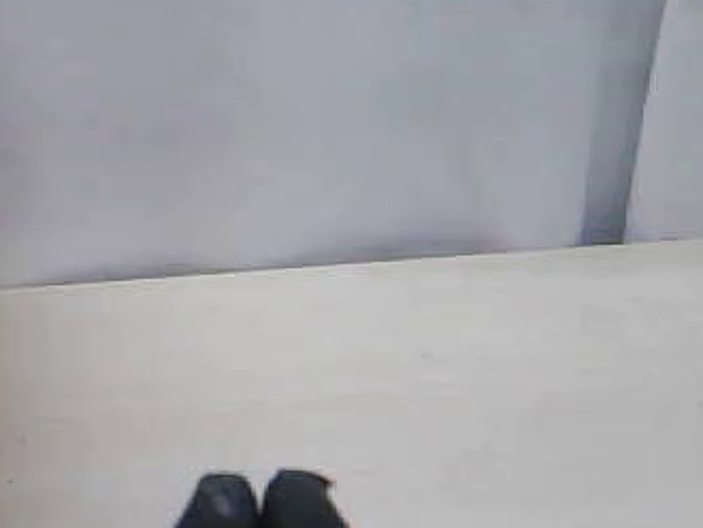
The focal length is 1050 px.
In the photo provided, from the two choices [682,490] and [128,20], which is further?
[128,20]

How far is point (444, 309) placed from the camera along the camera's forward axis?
61.5 centimetres

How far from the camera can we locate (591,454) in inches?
18.82

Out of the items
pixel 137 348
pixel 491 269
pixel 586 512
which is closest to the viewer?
pixel 586 512

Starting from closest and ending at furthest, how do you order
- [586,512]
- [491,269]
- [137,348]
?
[586,512] → [137,348] → [491,269]

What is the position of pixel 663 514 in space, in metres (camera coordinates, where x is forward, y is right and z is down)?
(0.439, 0.124, 0.101)

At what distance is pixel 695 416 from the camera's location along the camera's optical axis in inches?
20.14

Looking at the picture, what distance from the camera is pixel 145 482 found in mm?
450

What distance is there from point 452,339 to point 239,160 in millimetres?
177

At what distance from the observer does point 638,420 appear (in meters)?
0.506

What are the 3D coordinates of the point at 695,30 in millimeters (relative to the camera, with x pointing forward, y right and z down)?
(674, 205, -140)

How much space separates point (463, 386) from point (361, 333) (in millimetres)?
78

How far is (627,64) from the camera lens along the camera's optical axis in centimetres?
68.8

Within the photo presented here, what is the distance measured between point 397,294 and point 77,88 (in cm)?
22.6

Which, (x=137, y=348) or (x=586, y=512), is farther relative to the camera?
(x=137, y=348)

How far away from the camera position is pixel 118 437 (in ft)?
1.579

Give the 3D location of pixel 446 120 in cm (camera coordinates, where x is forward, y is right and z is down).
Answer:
(67.3, 5.8, -9.0)

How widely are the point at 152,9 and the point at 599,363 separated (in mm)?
315

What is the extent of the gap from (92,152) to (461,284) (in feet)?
0.781

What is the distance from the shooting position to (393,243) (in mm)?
698

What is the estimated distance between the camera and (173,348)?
57.0 cm

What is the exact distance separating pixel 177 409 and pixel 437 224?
0.257 m
